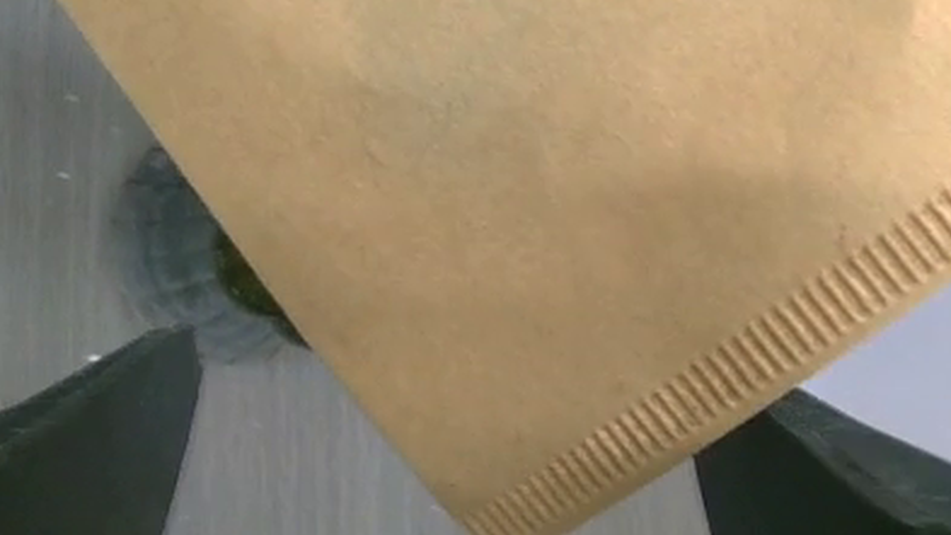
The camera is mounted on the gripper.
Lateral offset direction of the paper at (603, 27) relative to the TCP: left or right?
right
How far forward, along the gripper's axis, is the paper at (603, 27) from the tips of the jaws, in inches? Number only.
0.2
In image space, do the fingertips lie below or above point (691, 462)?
above
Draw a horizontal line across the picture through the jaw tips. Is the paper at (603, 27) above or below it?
above
